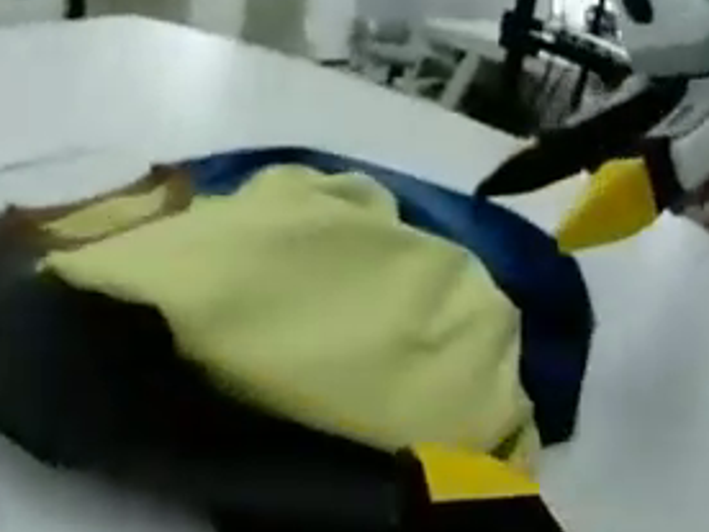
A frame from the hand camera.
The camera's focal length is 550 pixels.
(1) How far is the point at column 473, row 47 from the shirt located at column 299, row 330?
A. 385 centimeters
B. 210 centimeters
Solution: B. 210 centimeters
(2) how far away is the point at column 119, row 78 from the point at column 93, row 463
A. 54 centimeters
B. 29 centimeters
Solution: A. 54 centimeters
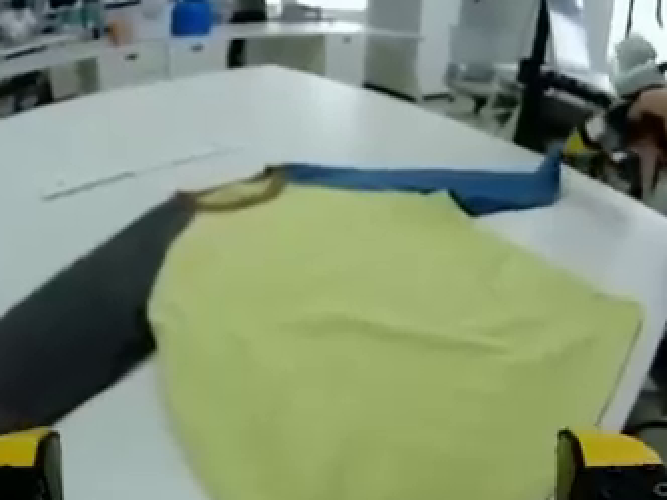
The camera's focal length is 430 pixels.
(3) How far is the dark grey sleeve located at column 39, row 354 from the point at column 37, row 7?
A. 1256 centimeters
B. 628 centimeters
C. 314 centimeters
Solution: B. 628 centimeters
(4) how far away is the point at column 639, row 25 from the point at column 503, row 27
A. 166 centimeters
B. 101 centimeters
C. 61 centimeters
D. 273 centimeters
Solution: A. 166 centimeters
